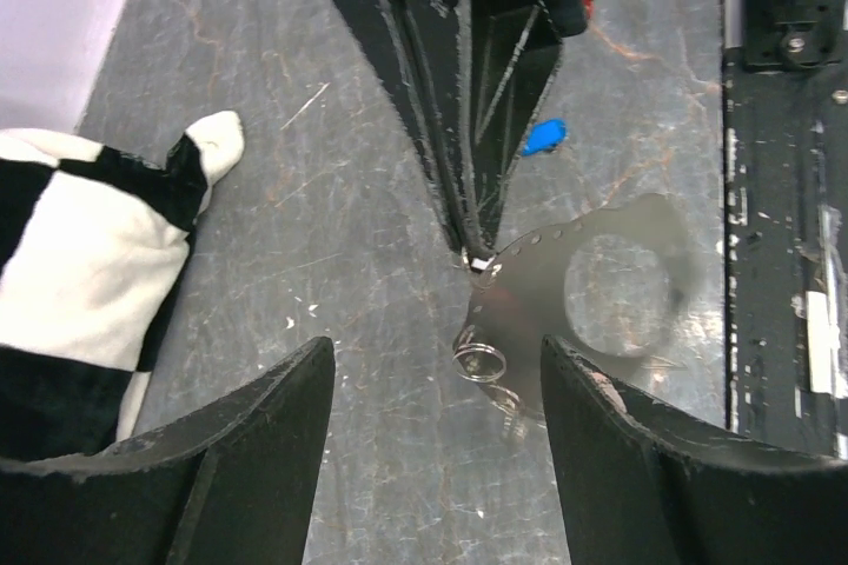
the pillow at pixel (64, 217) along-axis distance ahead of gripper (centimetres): 21.2
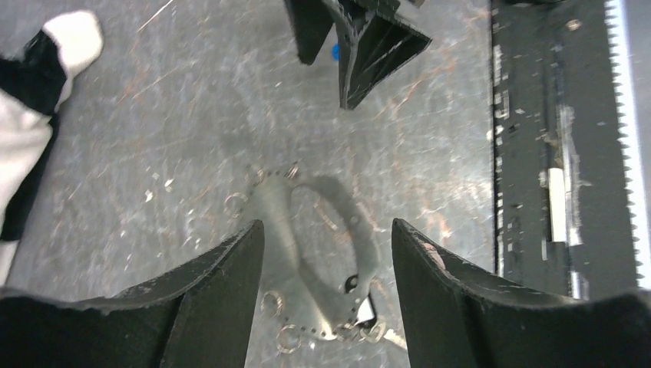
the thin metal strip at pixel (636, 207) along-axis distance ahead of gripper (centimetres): 9.1
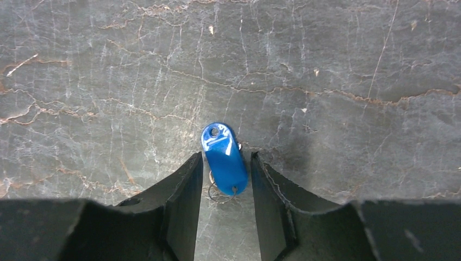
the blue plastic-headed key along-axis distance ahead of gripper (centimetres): 0.6
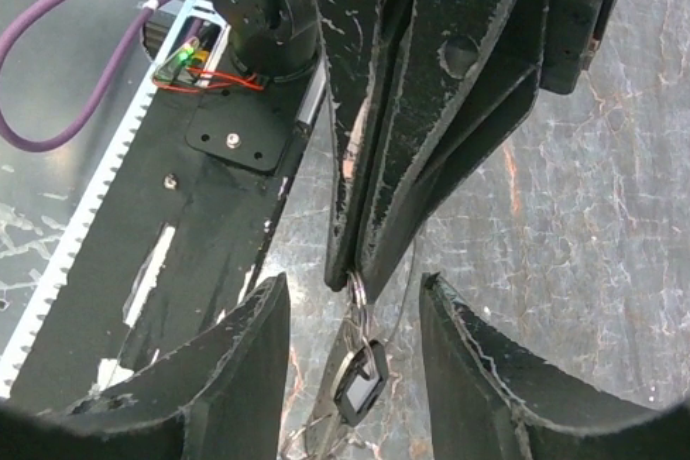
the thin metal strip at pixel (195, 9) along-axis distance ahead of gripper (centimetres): 35.3
